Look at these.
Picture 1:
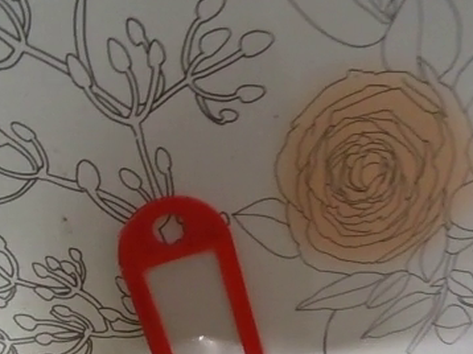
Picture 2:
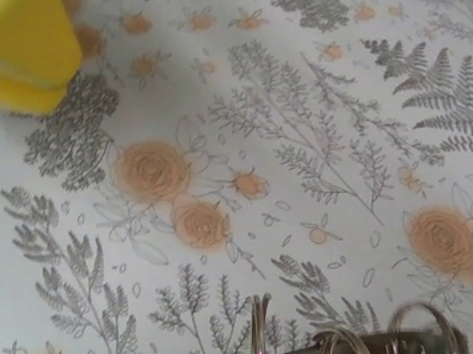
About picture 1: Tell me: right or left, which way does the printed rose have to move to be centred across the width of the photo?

left

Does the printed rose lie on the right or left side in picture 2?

left

